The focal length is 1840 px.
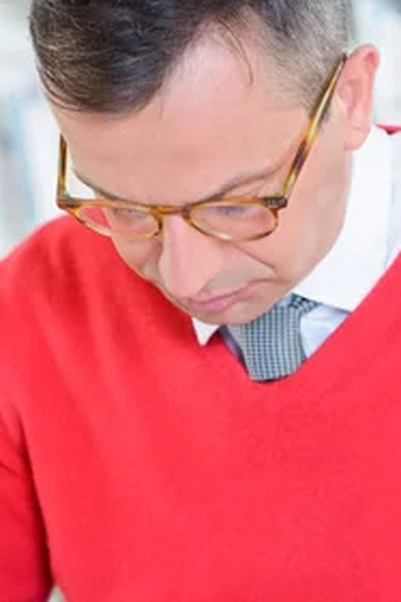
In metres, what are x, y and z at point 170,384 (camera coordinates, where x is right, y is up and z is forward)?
(-0.02, -0.06, 1.37)

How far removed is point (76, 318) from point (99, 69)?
0.39 m

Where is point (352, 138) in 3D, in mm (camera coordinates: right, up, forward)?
(101, 108, 1224)

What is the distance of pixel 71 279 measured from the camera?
4.82 feet

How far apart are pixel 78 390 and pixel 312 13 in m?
0.40

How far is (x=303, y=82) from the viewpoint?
1.14 metres

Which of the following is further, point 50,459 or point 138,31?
point 50,459

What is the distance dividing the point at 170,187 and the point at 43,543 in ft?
1.45

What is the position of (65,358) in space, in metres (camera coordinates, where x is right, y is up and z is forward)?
(-0.10, -0.04, 1.42)

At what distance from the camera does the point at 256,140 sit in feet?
3.64

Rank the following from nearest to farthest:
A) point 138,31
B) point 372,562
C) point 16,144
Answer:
point 138,31
point 372,562
point 16,144

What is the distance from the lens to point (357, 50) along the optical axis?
121 cm

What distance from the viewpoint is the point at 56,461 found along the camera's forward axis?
139cm

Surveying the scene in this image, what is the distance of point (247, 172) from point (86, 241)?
1.28 feet

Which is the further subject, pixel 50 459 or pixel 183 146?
pixel 50 459

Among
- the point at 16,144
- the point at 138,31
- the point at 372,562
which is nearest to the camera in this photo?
the point at 138,31

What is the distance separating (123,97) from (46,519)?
0.43 metres

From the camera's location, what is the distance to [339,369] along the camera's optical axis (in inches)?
51.7

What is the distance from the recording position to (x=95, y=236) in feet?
4.85

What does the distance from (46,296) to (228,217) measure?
13.5 inches

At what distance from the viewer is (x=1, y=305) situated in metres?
1.46

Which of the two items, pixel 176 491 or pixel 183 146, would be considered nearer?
pixel 183 146

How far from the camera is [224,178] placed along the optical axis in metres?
1.11
